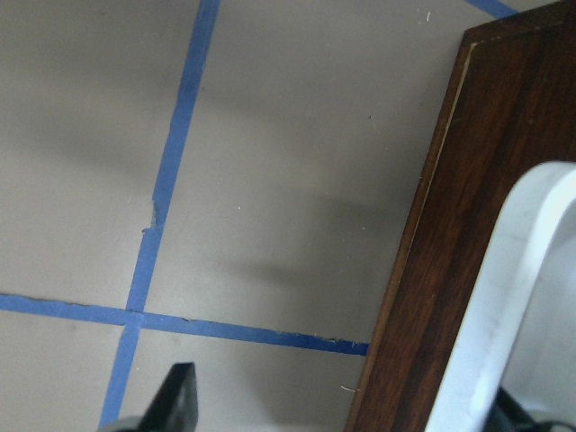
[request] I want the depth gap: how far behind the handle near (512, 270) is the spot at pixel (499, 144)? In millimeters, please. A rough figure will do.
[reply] 81 mm.
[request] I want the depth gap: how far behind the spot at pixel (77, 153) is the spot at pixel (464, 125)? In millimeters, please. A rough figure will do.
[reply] 34 mm.
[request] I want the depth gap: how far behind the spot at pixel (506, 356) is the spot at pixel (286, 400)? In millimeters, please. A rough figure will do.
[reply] 152 mm.
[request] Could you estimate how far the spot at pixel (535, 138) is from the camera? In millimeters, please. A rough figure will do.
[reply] 197 mm.
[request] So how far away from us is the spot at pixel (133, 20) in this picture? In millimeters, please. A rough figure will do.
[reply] 209 mm.
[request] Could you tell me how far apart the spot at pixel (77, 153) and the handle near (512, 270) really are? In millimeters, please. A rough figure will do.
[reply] 206 mm.
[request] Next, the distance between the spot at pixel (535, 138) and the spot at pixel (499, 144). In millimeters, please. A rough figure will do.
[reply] 23 mm.
